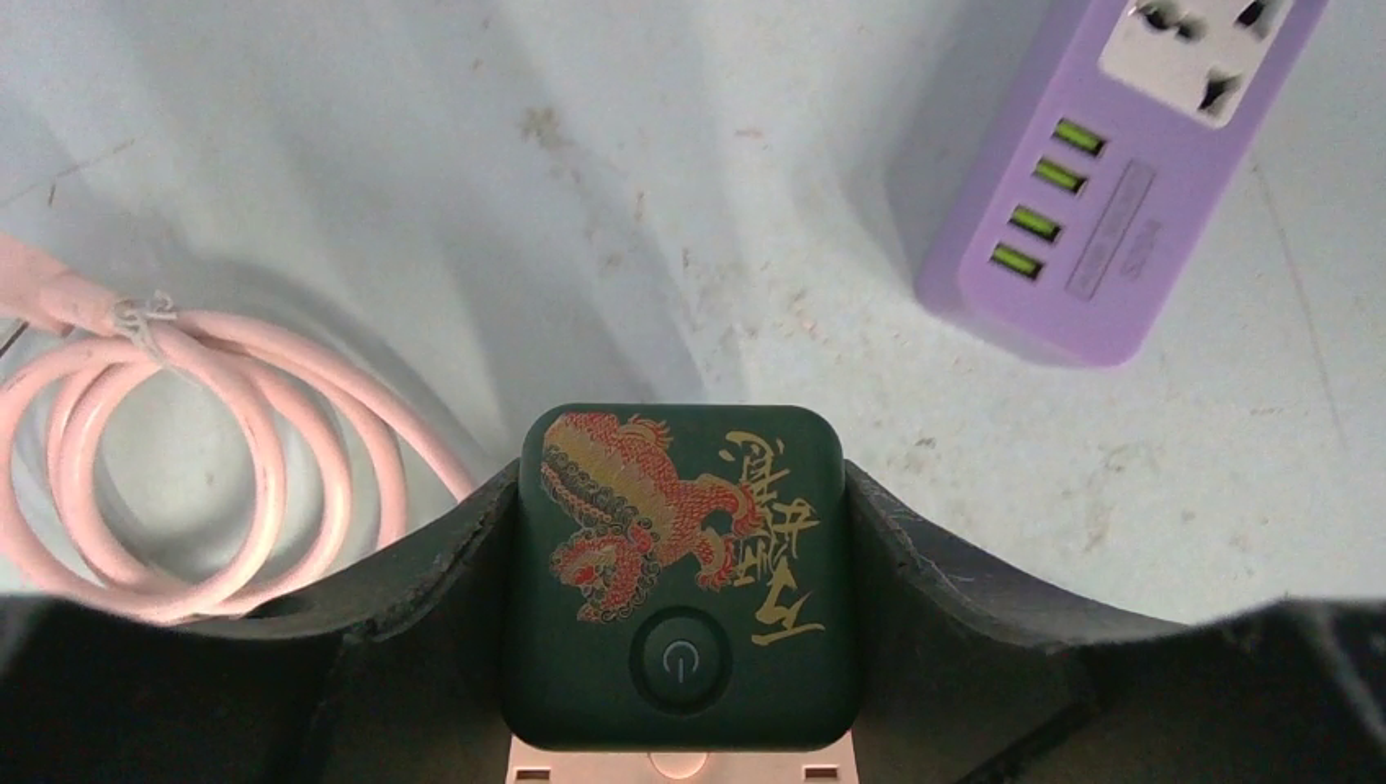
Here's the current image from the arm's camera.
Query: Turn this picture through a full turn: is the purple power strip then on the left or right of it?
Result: right
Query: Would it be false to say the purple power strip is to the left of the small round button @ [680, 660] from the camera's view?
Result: yes
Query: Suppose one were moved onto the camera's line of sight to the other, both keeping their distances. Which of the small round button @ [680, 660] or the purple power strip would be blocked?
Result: the purple power strip
